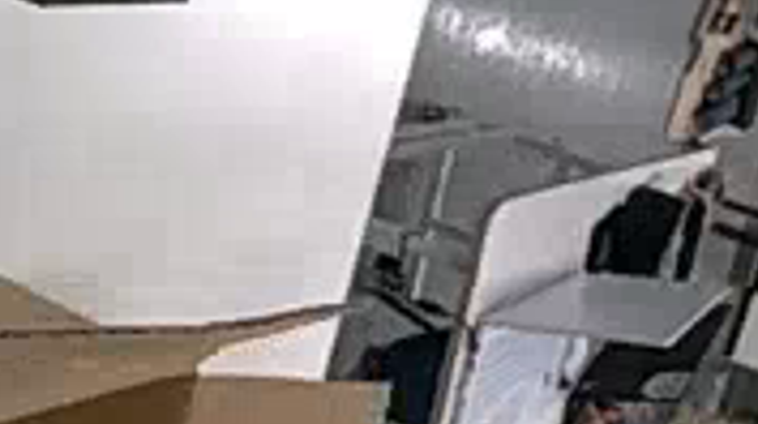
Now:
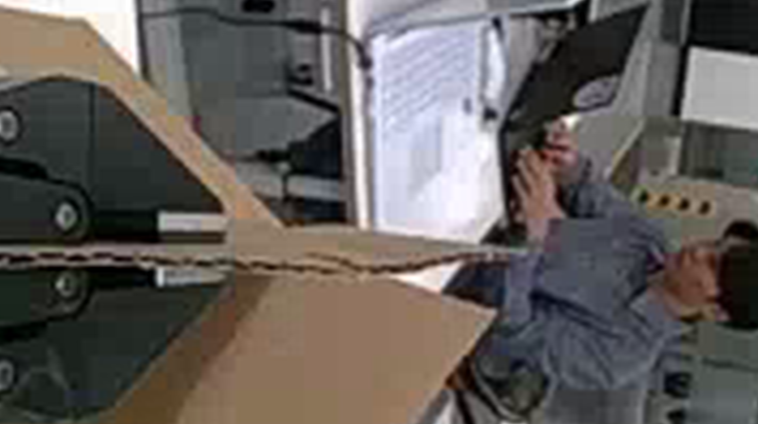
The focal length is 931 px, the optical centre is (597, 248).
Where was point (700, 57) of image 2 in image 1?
out of view
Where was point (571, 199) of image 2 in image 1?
out of view
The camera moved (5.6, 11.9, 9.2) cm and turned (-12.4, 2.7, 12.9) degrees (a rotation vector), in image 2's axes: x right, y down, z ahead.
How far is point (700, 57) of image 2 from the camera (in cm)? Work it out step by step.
Same point in image 1: out of view, so can't triangulate
Estimated depth ≈ 962.6 cm
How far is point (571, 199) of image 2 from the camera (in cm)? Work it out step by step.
Same point in image 1: out of view, so can't triangulate
Estimated depth ≈ 203.8 cm
